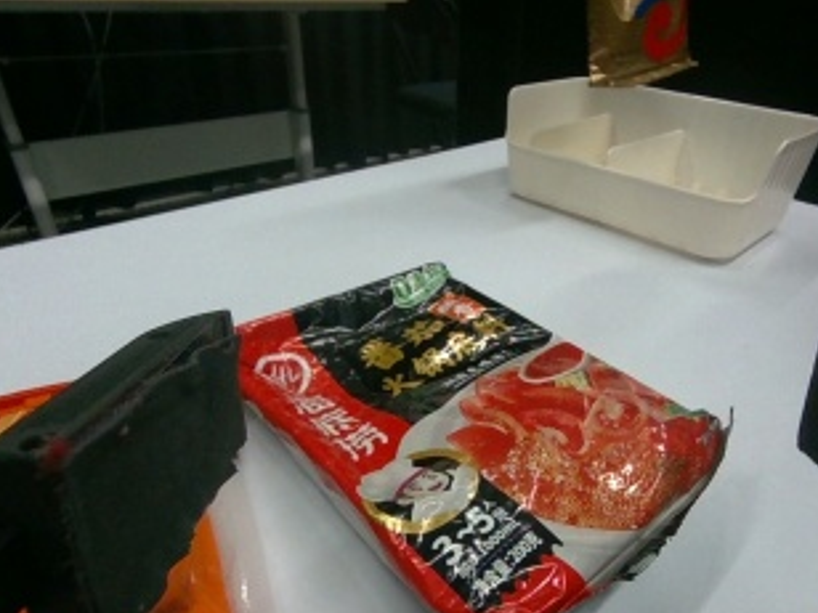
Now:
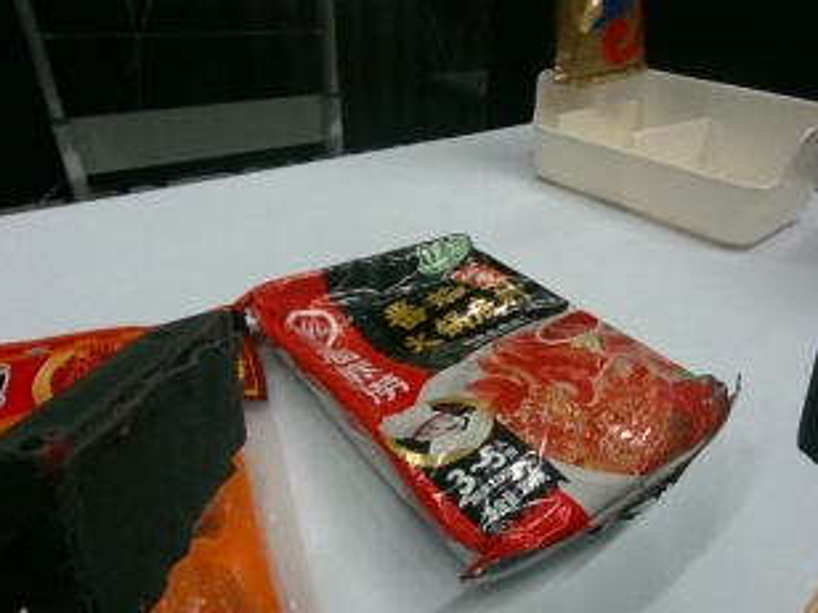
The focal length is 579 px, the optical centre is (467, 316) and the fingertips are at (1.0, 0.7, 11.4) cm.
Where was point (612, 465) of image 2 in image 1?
[607, 521]
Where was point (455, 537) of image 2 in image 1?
out of view
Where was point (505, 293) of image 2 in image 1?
[485, 325]
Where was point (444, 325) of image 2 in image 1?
[423, 363]
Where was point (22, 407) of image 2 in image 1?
out of view
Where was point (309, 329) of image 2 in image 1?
[280, 375]
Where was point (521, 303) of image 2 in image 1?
[502, 336]
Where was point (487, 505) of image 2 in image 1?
[476, 577]
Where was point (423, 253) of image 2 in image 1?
[398, 285]
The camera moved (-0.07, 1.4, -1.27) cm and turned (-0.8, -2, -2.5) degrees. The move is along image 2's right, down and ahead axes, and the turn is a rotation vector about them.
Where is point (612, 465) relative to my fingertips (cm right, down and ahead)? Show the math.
Match in image 1: (607, 521)
Lens distortion: small
With the camera's turn undone = (607, 521) rotated by (0.8, 2, 2.5) degrees = (619, 520)
Shift in y = 520 − 465 = 55 px
Pixels from centre = 520 − 316 = 204 px
Depth = (focal length × move down − pixels from centre × move ahead) ÷ shift = (579 × 1.4 − 204 × (-1.27)) ÷ 55 = (810.6 − (-259.08)) ÷ 55 = 1069.68 ÷ 55 = 19.4 cm
Right of the camera = (x − centre x) × depth ÷ focal length = (612 − 467) × 19.4 ÷ 579 = 4.9 cm
Down from the camera = (y − centre y) × depth ÷ focal length = (465 − 316) × 19.4 ÷ 579 = 5.0 cm
From the fingertips = (right, down, depth) − fingertips = (4.9, 5.0, 19.4) − (1.0, 0.7, 11.4) = (3.9, 4.3, 8.0) cm
Would closing now pinch that exact spot? no
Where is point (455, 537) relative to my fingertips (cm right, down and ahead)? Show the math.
Match in image 1: out of view, so can't triangulate
Estimated depth ≈ 17.2 cm
Right of the camera = (x − centre x) × depth ÷ focal length = (455 − 467) × 17.2 ÷ 579 = -0.4 cm
Down from the camera = (y − centre y) × depth ÷ focal length = (537 − 316) × 17.2 ÷ 579 = 6.6 cm
From the fingertips = (right, down, depth) − fingertips = (-0.4, 6.6, 17.2) − (1.0, 0.7, 11.4) = (-1.4, 5.9, 5.8) cm
Would closing now pinch that exact spot? no
